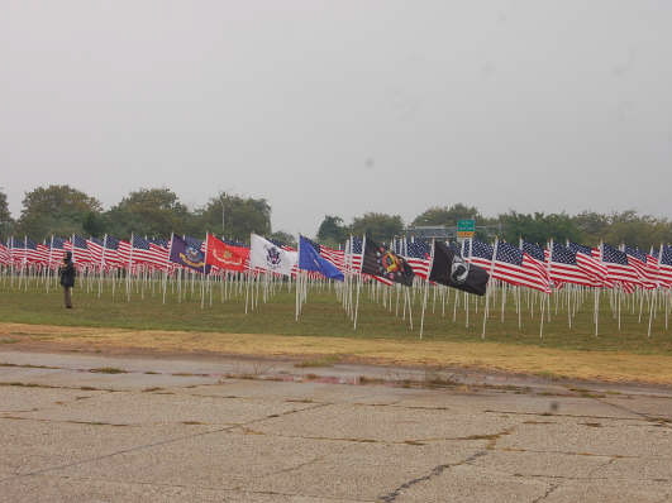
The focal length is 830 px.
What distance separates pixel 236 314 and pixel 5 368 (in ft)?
85.2

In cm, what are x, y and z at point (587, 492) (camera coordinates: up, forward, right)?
(-226, 773, 236)

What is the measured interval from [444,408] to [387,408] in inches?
34.5

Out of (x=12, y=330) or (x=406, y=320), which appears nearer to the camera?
(x=12, y=330)

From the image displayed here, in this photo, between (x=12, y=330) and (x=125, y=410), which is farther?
(x=12, y=330)

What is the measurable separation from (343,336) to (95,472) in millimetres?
21920

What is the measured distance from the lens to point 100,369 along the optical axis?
16546 millimetres

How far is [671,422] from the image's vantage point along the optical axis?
11.5m

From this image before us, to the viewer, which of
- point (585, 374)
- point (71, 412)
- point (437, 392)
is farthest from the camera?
point (585, 374)

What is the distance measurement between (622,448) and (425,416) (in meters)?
2.91

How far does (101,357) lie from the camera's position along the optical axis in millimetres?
19324

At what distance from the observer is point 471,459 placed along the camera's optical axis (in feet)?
29.7

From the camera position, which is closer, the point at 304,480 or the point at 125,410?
the point at 304,480

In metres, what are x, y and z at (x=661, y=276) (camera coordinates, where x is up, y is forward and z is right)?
(-1.06, 35.37, 13.97)

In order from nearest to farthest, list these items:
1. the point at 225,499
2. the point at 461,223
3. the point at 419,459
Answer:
the point at 225,499, the point at 419,459, the point at 461,223

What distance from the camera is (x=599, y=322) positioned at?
41200 mm

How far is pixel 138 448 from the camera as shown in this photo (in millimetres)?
9294

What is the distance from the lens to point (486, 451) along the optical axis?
9419 millimetres

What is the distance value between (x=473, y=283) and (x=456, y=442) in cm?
2220

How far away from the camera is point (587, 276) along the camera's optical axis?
34429 millimetres

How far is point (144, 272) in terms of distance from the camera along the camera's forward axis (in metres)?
75.1

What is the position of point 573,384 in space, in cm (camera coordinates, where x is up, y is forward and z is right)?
(-261, 1613, 465)

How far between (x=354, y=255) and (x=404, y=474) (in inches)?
1533
